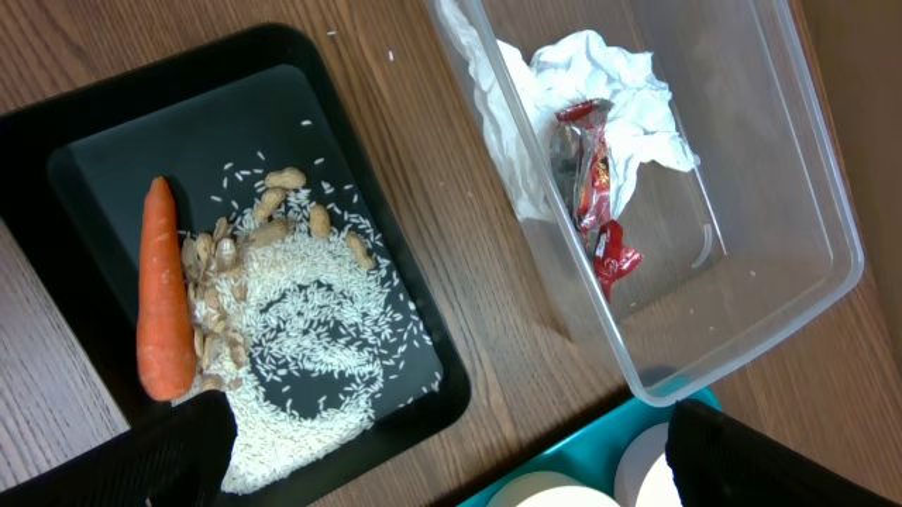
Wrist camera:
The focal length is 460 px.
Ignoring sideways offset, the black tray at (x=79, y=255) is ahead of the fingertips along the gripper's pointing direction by 176 millimeters.
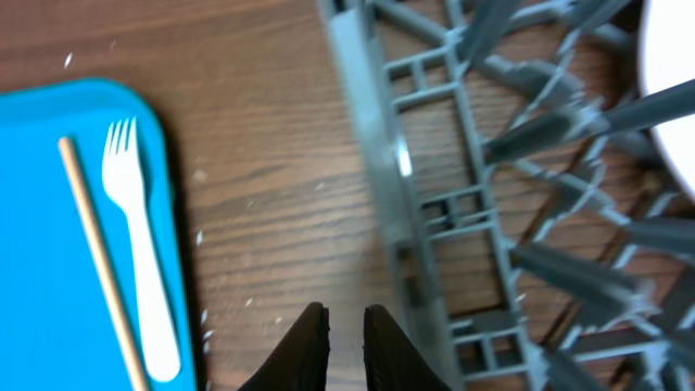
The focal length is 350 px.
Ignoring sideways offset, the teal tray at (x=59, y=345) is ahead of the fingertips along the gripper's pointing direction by 90 millimeters.
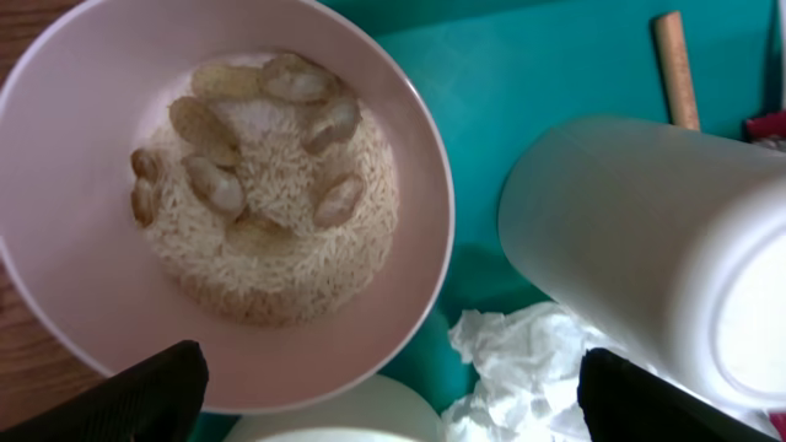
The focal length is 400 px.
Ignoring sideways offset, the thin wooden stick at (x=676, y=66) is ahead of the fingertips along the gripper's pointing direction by 83 millimeters.
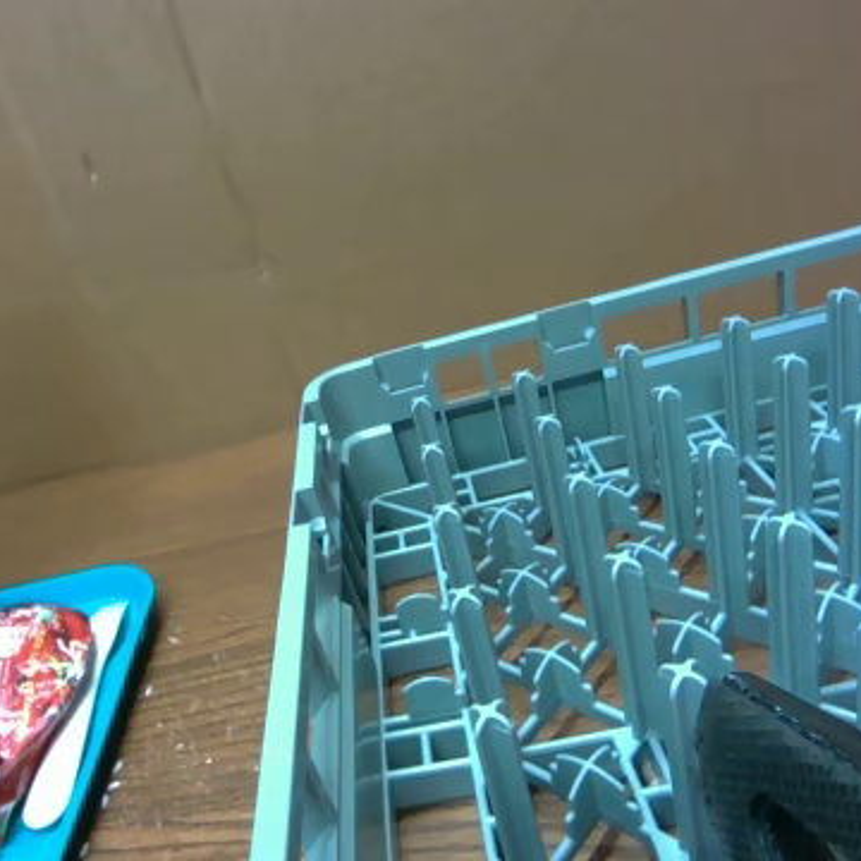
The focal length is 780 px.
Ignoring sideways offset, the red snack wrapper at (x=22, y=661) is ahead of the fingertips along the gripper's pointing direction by 233 millimeters.
